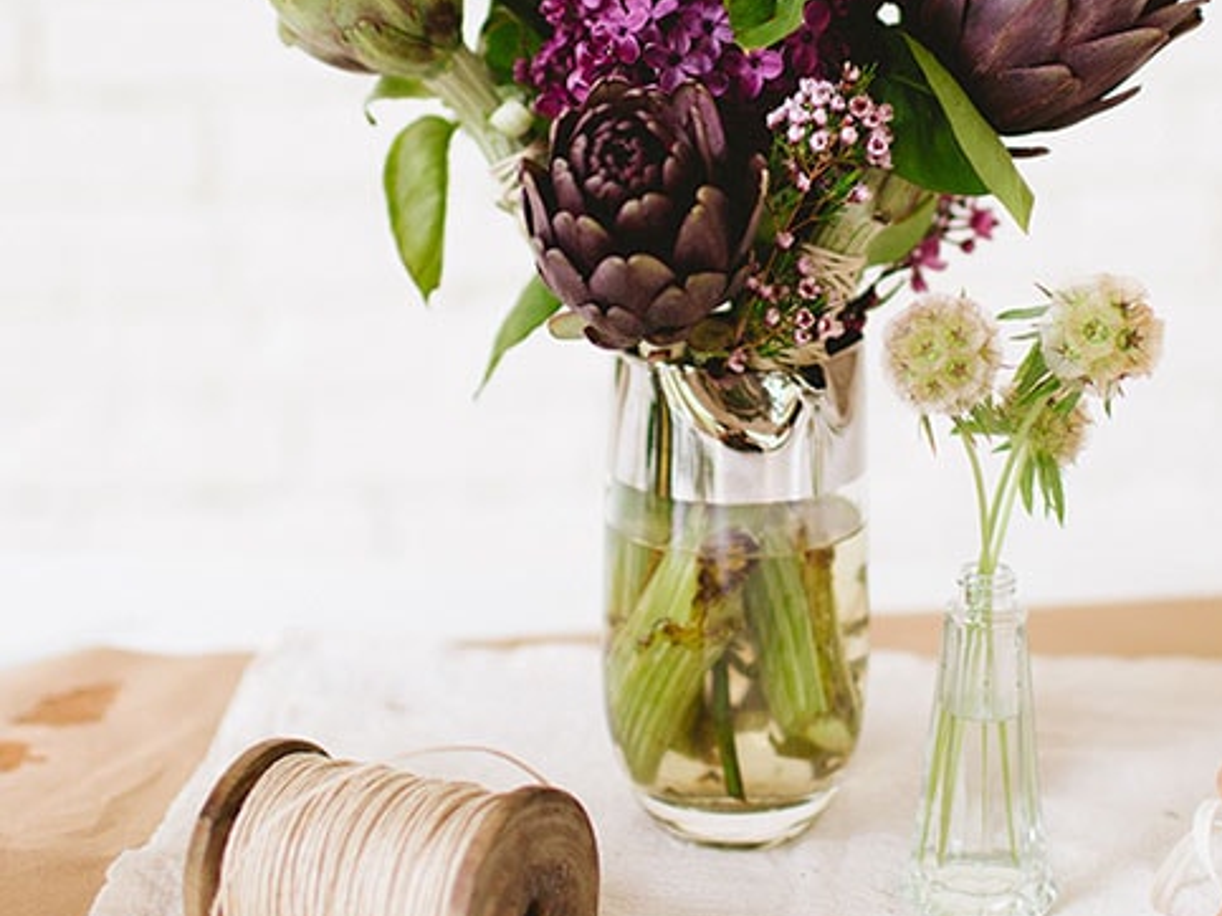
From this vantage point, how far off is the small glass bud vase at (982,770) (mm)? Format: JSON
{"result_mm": 1094}
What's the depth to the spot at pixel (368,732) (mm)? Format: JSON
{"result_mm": 1214}
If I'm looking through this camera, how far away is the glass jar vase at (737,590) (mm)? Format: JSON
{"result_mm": 1092}
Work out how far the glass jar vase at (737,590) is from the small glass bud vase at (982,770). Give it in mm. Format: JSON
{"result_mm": 96}
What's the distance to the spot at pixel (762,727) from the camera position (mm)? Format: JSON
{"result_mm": 1106}
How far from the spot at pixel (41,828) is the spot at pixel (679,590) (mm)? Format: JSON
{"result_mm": 234}
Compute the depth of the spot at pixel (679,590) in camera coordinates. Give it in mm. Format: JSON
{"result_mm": 1093}
